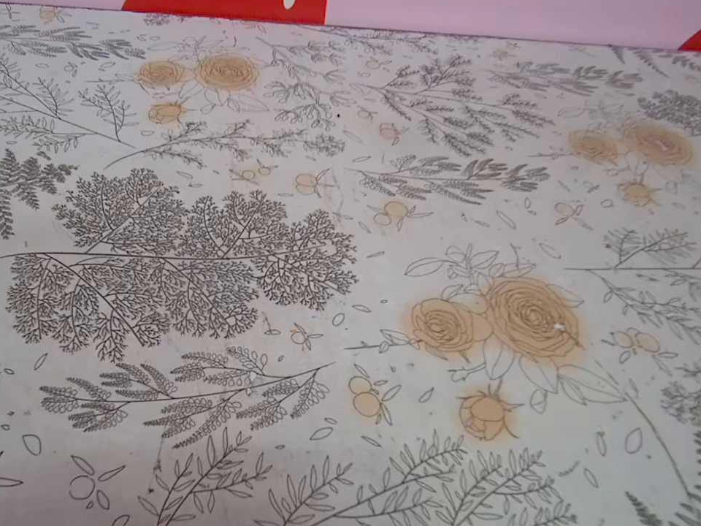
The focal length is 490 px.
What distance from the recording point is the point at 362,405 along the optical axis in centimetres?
18.8

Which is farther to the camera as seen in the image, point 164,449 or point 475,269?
point 475,269

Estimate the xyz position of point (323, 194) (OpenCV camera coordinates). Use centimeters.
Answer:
(-1.7, -3.2, 25.9)

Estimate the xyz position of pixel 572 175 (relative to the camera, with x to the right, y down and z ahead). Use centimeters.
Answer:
(11.6, -4.2, 31.1)

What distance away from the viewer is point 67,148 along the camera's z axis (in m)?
0.243

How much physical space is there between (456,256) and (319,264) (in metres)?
0.067

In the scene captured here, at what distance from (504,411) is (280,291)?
9.9 cm

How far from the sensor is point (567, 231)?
27.9 cm

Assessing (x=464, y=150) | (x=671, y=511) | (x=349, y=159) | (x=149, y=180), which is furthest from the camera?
(x=464, y=150)

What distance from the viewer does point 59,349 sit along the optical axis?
0.170 meters

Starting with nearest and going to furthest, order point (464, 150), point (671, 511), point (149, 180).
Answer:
point (671, 511)
point (149, 180)
point (464, 150)

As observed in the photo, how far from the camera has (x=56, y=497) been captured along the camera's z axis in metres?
0.138

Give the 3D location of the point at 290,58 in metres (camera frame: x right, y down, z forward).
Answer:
(-0.043, -0.124, 0.339)

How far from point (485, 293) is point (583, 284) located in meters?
0.049

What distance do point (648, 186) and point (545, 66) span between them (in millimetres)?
115

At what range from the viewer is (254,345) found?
0.633 ft

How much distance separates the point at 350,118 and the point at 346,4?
0.148 m

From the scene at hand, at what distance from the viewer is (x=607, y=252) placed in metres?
0.275

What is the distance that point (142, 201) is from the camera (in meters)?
0.230

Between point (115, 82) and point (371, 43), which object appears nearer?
point (115, 82)

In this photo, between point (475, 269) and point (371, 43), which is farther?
point (371, 43)

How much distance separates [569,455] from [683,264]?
0.428ft

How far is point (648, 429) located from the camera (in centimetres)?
21.1
